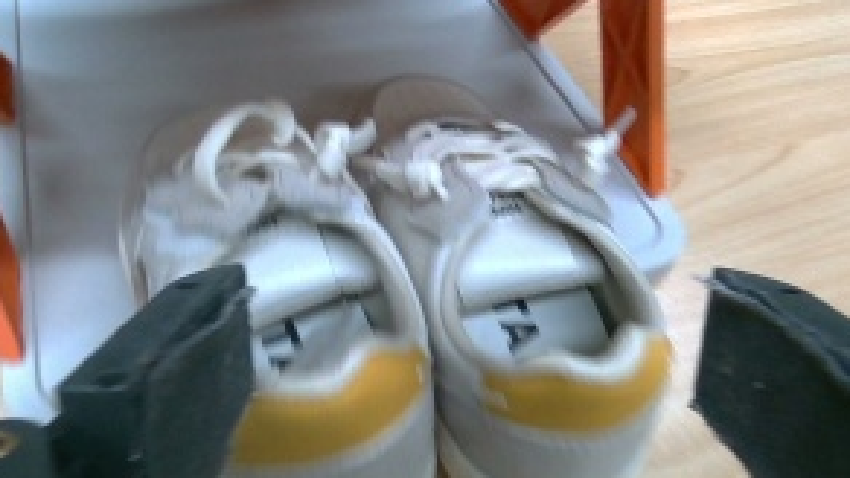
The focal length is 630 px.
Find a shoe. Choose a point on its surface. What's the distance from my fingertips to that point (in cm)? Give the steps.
Where the fingertips would meet: at (467, 310), depth ≈ 11.4 cm
Shoe: at (539, 304), depth ≈ 16.5 cm
Ahead = object depth - fingertip depth = 16.5 - 11.4 = 5.1 cm
Right of the fingertips ≈ 2.3 cm
Down from the fingertips ≈ 0.2 cm
Total distance = √(ahead² + right² + down²) = √(5.1² + 2.3² + 0.2²) = 5.6 cm
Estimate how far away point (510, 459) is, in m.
0.145
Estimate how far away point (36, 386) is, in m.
0.186
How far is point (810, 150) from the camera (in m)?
0.298
